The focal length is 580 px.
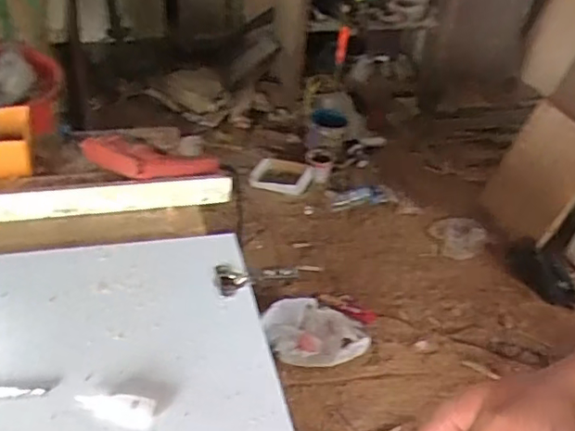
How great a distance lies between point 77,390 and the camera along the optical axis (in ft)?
2.092

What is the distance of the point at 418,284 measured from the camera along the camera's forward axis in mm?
2114

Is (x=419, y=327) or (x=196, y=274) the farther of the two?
(x=419, y=327)

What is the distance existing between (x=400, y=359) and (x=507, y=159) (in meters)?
1.059

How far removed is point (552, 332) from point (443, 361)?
450 millimetres

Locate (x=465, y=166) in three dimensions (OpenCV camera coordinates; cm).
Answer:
(83.3, -23.1, 269.3)

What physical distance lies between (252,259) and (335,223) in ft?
1.444

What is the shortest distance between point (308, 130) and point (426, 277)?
3.030 feet

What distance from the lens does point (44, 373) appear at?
65.4 centimetres

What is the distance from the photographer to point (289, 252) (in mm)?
2179

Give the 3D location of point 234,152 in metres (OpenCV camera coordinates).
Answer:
(-0.250, -0.296, 2.699)

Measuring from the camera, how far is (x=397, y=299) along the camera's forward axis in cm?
200.9

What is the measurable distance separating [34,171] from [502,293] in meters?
1.722

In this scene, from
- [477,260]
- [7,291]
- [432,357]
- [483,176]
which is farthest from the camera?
[483,176]

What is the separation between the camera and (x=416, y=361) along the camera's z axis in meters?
1.789

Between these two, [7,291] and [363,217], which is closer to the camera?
[7,291]

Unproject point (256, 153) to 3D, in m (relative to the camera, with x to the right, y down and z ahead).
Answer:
(-0.144, -0.288, 2.667)

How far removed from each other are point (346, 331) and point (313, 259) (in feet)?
1.232

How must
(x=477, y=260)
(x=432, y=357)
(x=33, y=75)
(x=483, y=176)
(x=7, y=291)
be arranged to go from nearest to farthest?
(x=7, y=291) < (x=432, y=357) < (x=33, y=75) < (x=477, y=260) < (x=483, y=176)

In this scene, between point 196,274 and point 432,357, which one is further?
point 432,357

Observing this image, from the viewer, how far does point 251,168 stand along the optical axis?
2.602 metres

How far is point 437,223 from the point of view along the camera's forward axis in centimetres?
243.7

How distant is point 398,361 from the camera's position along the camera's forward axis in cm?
178.0
